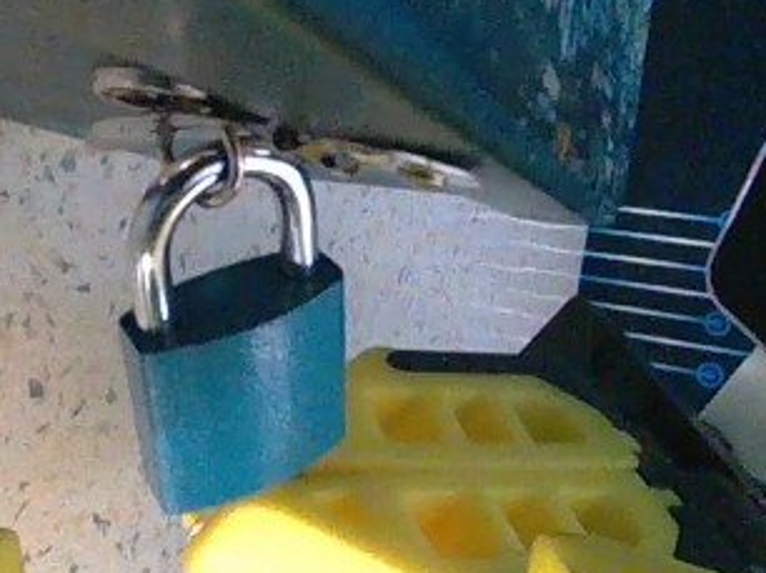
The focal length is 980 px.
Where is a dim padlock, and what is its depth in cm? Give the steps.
Pixel: (236, 356)
Edges: (122, 338), (342, 303)
Size in pixels = √((342 - 122)² + (338 - 303)²) = 223 px
Real size ≈ 2.5 cm
Depth = focal length · real size / size in pixels = 980 · 2.5 / 223 = 11.0 cm
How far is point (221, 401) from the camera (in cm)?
10.3
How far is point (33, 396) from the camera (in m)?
0.149
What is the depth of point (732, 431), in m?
0.177
